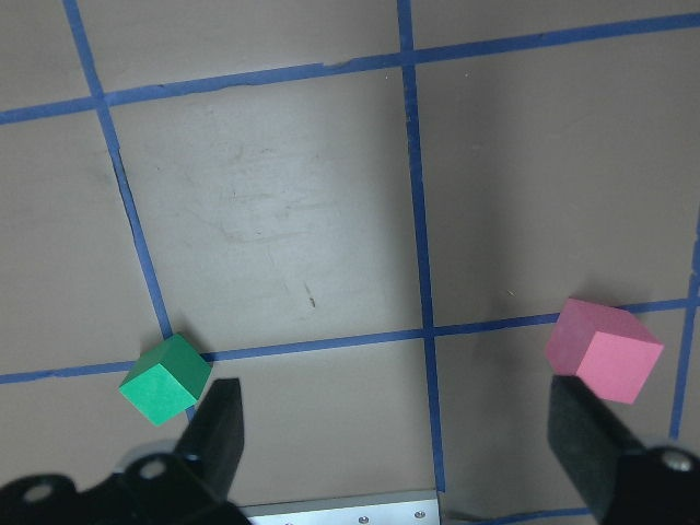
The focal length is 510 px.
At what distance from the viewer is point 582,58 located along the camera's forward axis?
38.5 cm

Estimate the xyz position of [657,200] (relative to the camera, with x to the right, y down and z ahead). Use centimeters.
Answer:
(25.0, -5.0, 42.7)

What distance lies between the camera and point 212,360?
1.585 feet

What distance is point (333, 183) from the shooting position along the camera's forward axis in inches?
16.52

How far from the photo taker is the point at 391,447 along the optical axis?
525 millimetres

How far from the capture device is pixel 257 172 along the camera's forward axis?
1.364ft

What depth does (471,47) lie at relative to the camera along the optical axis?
0.381 metres

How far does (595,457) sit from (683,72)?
1.262 feet

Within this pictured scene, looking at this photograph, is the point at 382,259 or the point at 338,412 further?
the point at 338,412

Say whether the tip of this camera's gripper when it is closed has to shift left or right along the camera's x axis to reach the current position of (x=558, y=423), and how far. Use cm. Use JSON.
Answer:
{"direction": "right", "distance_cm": 4.2}

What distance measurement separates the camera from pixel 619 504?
0.079 metres

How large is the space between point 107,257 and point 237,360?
14.7 cm

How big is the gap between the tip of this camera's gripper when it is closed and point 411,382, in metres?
0.347

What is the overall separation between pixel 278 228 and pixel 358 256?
0.073m

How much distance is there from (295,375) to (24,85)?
0.328 metres

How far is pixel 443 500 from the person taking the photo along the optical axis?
55.4 cm

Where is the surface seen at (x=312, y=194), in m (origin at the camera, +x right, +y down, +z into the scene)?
(-0.039, -0.055, 0.423)

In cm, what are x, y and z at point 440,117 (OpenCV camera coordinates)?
(6.4, -11.2, 40.1)

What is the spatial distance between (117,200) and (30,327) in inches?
6.19

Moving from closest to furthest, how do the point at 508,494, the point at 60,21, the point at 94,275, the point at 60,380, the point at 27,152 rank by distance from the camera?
the point at 60,21 → the point at 27,152 → the point at 94,275 → the point at 60,380 → the point at 508,494

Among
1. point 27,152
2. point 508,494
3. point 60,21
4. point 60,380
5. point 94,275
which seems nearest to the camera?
point 60,21

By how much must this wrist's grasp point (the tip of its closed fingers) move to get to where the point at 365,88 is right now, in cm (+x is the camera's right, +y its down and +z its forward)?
(-0.6, -17.1, 23.2)

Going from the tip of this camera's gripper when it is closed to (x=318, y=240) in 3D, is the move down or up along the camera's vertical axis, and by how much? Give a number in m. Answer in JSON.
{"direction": "up", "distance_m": 0.057}

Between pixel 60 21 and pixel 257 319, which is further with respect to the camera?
pixel 257 319

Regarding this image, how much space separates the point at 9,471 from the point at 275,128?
46.3 cm

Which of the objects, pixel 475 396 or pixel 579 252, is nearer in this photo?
pixel 579 252

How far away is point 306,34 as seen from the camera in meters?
0.377
